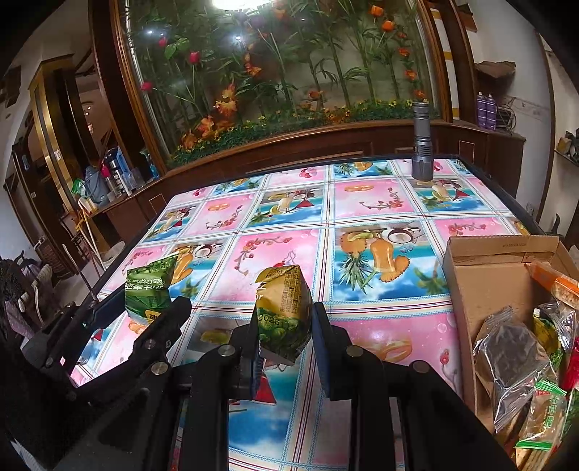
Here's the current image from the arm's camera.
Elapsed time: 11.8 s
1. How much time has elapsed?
The elapsed time is 11.8 seconds.
2. Depth of the surface at (298, 191) from the viewer?
Roughly 424 mm from the viewpoint.
3. Can you tell how far the surface at (388, 124) is from the camera?
It's roughly 948 mm from the lens.
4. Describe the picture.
Black grippers hold shiny packets over a table with a colourful fruit-patterned cloth, with an open box of packets at the right and a large curved window-like panel of plants and flowers behind.
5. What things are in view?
Black grippers, shiny packets, cardboard box, dark bottle, fruit-patterned tablecloth
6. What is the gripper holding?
A shiny yellow-green packet
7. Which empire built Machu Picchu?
The Inca Empire
8. what is distance of the yellow-green snack pouch located at (282, 308) to the camera
It's 104 mm away.
